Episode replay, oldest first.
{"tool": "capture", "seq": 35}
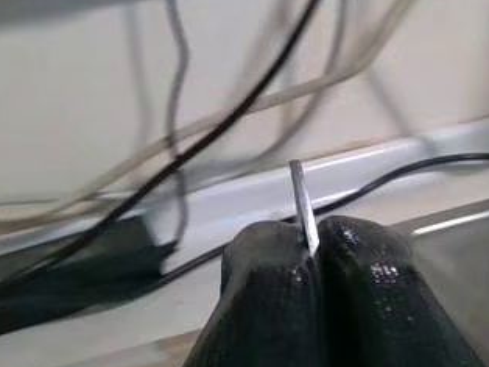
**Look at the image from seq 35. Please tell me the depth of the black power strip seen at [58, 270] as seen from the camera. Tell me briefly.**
38.7 cm.

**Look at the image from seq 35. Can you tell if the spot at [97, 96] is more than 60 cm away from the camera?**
No.

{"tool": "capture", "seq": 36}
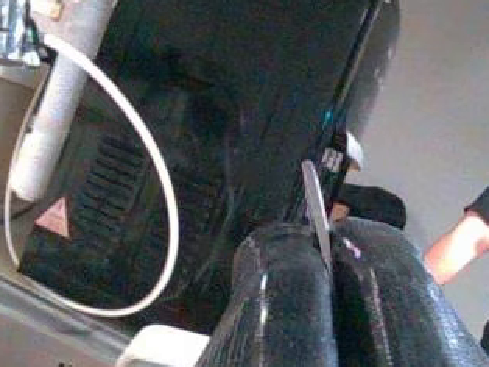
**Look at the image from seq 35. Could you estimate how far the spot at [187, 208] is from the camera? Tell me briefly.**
Roughly 44.7 cm from the viewpoint.

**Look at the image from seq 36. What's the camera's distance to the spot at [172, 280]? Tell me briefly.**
Maybe 62.9 cm.

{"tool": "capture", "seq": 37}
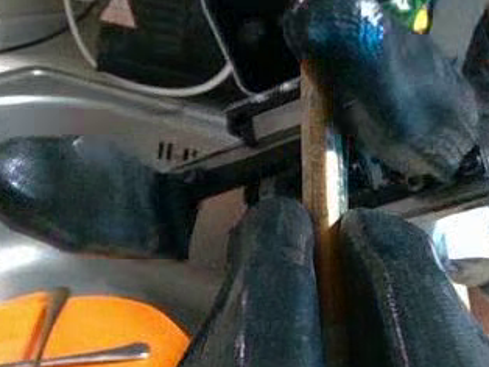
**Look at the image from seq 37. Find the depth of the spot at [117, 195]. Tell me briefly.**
Somewhere near 15.7 cm.

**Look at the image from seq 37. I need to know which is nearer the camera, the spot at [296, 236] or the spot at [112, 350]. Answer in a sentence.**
I'd say the spot at [296, 236].

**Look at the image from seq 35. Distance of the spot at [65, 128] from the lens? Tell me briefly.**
About 42.6 cm from the camera.

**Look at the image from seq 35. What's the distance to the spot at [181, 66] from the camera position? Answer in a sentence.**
The camera is 42.7 cm from the spot at [181, 66].

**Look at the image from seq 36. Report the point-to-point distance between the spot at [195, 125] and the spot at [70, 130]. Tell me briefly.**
Straight line: 14.9 cm.

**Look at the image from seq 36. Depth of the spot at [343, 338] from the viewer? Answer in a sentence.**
The depth is 7.0 cm.

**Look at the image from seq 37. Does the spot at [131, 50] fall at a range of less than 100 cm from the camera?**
Yes.

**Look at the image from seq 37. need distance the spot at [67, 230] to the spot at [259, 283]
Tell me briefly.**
Around 7.8 cm.

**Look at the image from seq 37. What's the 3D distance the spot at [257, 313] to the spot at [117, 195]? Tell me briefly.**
approx 9.6 cm

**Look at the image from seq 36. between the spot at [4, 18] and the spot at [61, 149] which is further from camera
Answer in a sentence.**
The more distant is the spot at [61, 149].

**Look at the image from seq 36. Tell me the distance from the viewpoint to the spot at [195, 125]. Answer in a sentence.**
It's 62.8 cm away.

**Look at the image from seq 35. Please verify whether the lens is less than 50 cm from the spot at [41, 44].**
Yes.

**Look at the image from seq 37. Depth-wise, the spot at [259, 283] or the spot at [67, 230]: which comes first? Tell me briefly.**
The spot at [259, 283], I think.

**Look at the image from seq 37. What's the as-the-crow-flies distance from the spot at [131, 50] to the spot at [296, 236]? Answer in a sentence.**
It comes to 64.6 cm.

